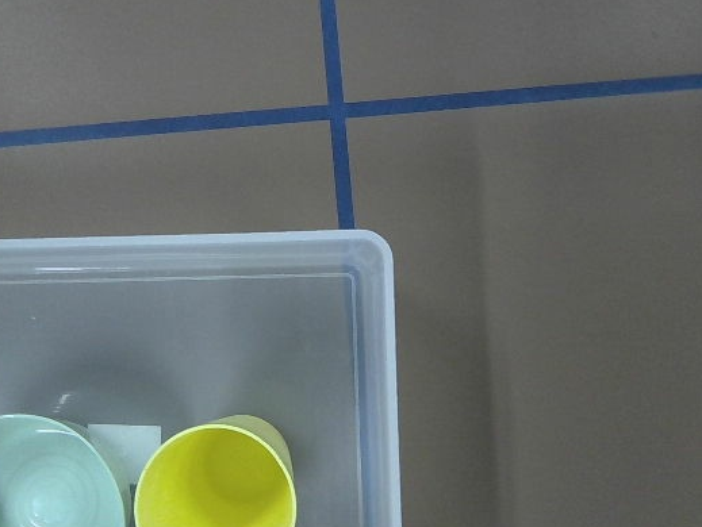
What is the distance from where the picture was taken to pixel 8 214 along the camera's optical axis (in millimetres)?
387

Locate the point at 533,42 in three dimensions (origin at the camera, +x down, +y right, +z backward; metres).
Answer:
(-0.140, 0.115, -0.397)

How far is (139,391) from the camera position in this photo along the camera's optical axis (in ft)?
1.252

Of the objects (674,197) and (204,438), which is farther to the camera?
(674,197)

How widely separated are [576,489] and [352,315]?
16.9cm

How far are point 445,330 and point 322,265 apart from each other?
8.5 centimetres

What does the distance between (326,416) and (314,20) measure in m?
0.248

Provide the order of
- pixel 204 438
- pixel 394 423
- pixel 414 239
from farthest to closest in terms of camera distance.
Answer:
pixel 414 239
pixel 204 438
pixel 394 423

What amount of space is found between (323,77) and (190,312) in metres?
0.169

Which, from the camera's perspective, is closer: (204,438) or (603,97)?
(204,438)

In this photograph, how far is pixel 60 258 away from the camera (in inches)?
15.04

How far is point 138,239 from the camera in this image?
0.938 feet

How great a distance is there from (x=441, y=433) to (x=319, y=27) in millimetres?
263

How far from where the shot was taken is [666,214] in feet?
1.290

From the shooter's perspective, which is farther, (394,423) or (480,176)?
(480,176)

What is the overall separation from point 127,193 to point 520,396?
0.891 feet

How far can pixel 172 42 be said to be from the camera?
15.51 inches

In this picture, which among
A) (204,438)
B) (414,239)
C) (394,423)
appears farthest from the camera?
(414,239)

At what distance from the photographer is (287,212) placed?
0.390 metres

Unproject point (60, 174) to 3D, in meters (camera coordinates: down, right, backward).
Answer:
(-0.056, -0.183, -0.389)

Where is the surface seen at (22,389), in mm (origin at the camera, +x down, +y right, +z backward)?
(78, -202, -381)

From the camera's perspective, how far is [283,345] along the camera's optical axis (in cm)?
38.4

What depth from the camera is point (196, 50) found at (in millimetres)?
394
